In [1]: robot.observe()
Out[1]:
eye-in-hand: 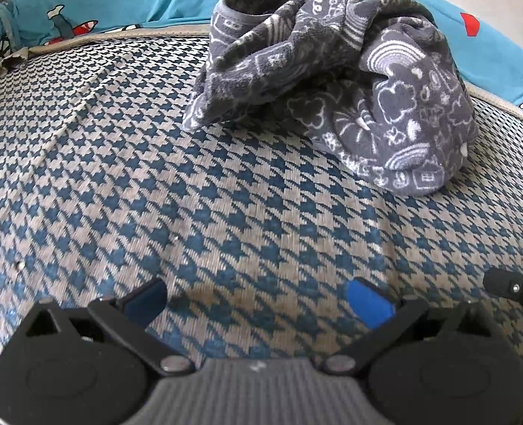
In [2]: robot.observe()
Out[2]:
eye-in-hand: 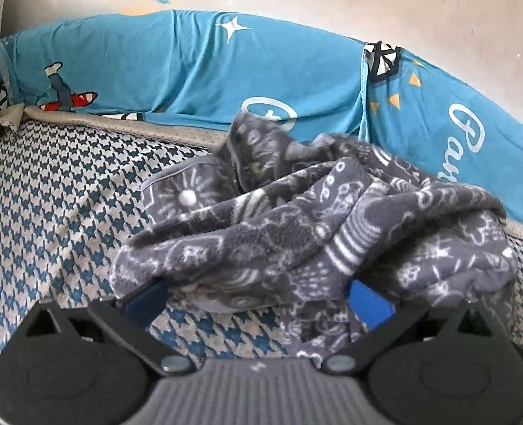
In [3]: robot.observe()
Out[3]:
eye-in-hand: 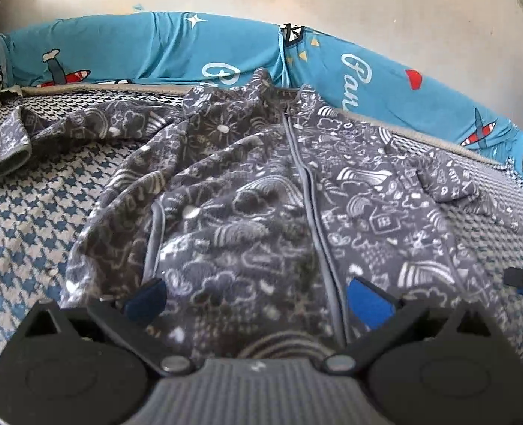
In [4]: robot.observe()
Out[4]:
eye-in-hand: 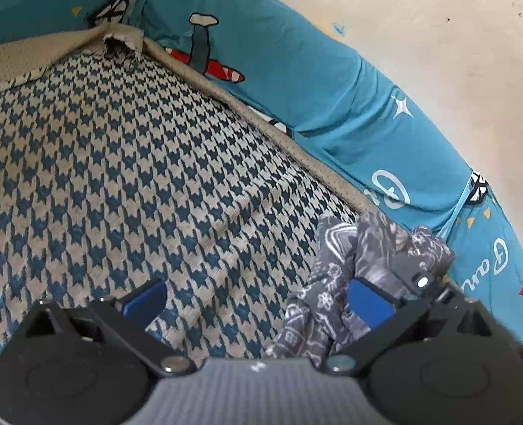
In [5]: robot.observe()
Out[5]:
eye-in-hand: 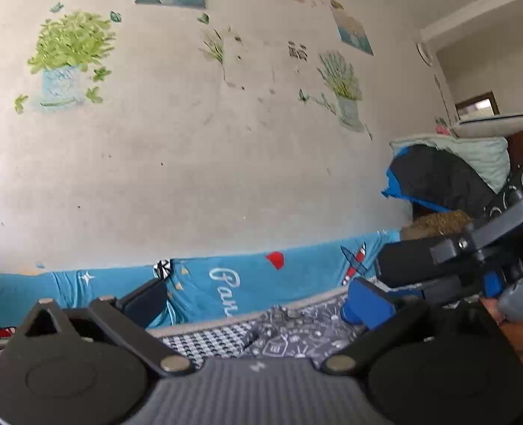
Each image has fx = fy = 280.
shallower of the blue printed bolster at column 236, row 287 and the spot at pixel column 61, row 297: The spot at pixel column 61, row 297
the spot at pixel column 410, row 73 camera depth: 175.3 centimetres
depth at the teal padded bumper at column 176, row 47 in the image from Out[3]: 47.2 centimetres
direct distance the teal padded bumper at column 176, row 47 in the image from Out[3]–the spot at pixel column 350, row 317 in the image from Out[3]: 55.2 centimetres
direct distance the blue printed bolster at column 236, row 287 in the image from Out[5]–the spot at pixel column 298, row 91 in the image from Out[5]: 84.0 centimetres
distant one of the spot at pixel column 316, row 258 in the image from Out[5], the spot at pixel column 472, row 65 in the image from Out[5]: The spot at pixel column 472, row 65 in the image from Out[5]
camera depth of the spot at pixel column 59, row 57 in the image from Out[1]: 37.8 centimetres
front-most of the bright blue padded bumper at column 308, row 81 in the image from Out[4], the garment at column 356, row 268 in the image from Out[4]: The garment
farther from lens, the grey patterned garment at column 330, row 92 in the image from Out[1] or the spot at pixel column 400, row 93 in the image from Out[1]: The grey patterned garment at column 330, row 92 in the image from Out[1]
